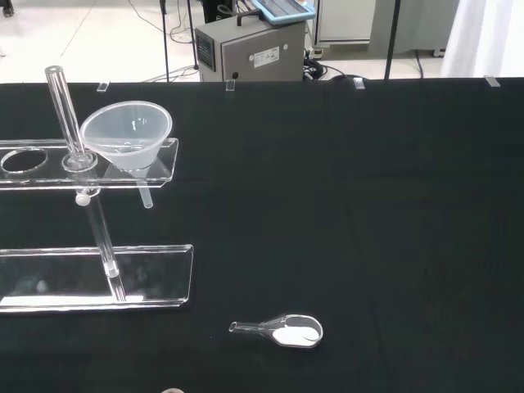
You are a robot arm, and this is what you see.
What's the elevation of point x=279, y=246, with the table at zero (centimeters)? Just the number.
0.0
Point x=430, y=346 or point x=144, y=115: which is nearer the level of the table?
point x=430, y=346
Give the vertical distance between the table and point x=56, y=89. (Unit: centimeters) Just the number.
26.5
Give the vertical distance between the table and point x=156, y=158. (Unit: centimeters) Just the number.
18.8
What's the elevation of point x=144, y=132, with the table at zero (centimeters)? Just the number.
21.0
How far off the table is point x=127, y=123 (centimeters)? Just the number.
21.5
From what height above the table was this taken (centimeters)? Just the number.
49.2
